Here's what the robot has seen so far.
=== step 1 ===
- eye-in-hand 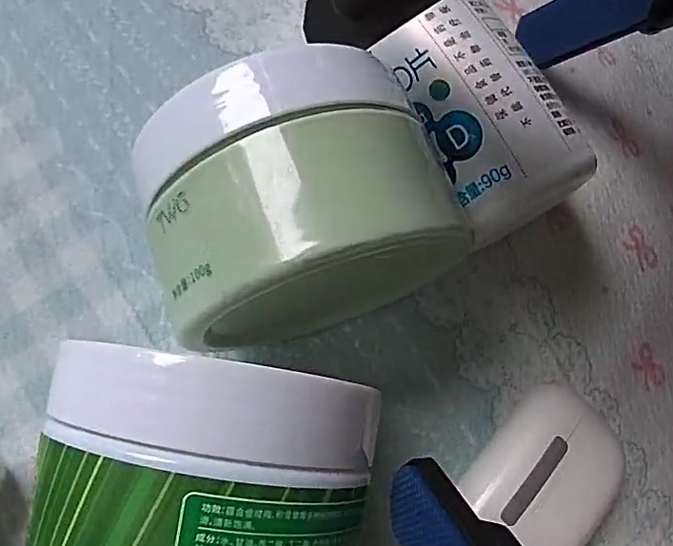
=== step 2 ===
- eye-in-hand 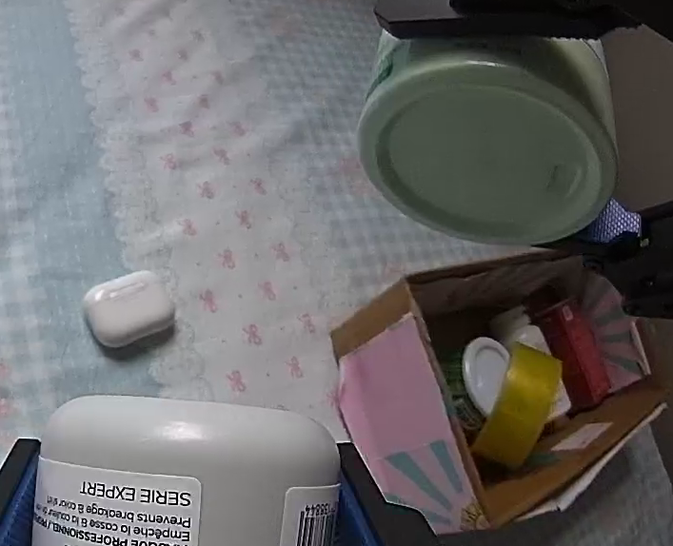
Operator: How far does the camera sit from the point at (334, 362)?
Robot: The camera depth at the point at (334, 362) is 44.4 centimeters.
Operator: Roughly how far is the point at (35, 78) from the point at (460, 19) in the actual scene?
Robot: Taking depth into account, the point at (35, 78) and the point at (460, 19) are 41.3 centimeters apart.
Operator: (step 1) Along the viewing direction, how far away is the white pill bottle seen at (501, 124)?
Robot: Measured from the camera, the white pill bottle seen at (501, 124) is 13.6 centimeters away.
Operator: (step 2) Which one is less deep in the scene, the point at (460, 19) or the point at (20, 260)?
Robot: The nearer to the camera, of the point at (460, 19) and the point at (20, 260), is the point at (460, 19).
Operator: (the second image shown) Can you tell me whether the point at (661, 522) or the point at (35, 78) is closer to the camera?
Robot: Between the point at (661, 522) and the point at (35, 78), the one closer to the camera is the point at (35, 78).
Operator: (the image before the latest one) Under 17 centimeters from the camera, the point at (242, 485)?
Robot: yep
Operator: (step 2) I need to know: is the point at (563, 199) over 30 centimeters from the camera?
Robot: nope
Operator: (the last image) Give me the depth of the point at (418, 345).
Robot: The range from the camera to the point at (418, 345) is 36.9 centimeters.
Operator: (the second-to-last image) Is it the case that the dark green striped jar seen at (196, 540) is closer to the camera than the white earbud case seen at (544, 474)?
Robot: yep
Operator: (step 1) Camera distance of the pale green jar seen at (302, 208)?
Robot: The camera is separated from the pale green jar seen at (302, 208) by 9.9 centimeters.
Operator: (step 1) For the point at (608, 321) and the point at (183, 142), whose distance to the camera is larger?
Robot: When the point at (608, 321) and the point at (183, 142) are compared by camera distance, the farther is the point at (608, 321).
